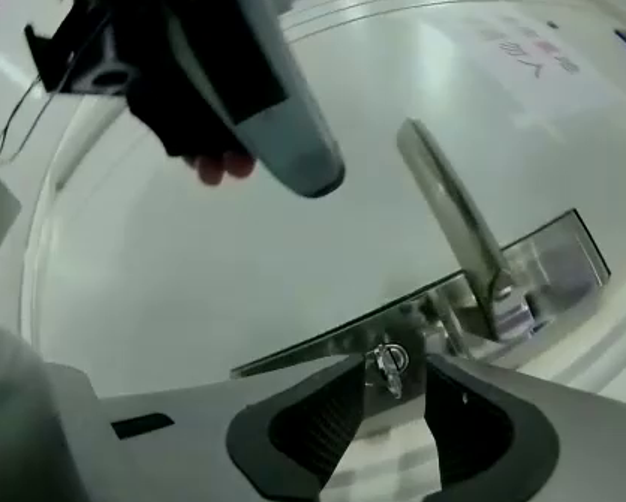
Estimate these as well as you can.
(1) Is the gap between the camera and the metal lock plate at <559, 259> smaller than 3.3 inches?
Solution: no
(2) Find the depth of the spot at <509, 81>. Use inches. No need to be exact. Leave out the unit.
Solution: 6
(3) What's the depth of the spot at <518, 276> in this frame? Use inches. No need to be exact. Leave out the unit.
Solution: 5
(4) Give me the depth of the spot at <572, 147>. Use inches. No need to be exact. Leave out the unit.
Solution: 5
